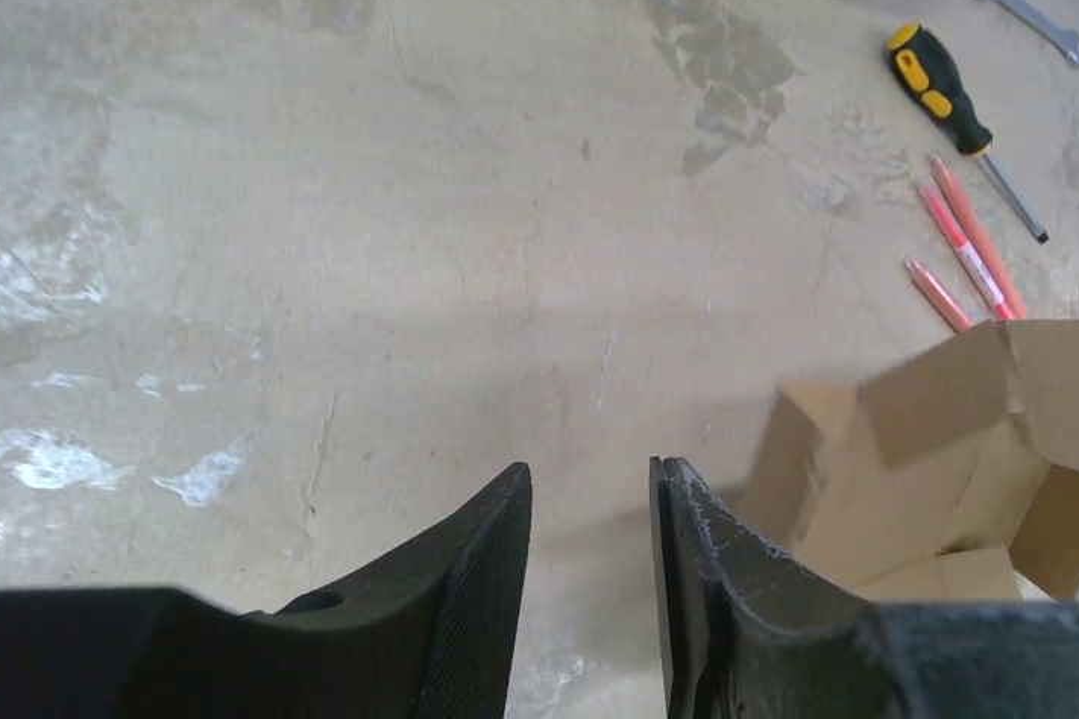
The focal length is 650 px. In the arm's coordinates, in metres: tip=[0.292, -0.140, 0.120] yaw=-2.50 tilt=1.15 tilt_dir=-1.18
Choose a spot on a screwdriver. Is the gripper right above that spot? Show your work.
Screwdriver: pixel (921, 65)
Where the gripper would land: (464, 487)
Error right in the image ≈ 0.259 m
Error up in the image ≈ 0.265 m
Image right, in the arm's axes = (cos(yaw), sin(yaw)) = (cos(-2.50), sin(-2.50)) = (-0.801, -0.598)
Image up, in the arm's axes = (-sin(yaw), cos(yaw)) = (0.598, -0.801)
Move = error right × image right + error up × image up = 0.259 × (-0.801, -0.598) + 0.265 × (0.598, -0.801) = (-0.049, -0.367) m
Goal = tip + move = (0.292, -0.140) + (-0.049, -0.367) = (0.243, -0.507) m
Length of the move = √((-0.049)² + (-0.367)²) = 0.370 m
Lined up (within 0.02 m)? 0.370 ≥ 0.02, so no
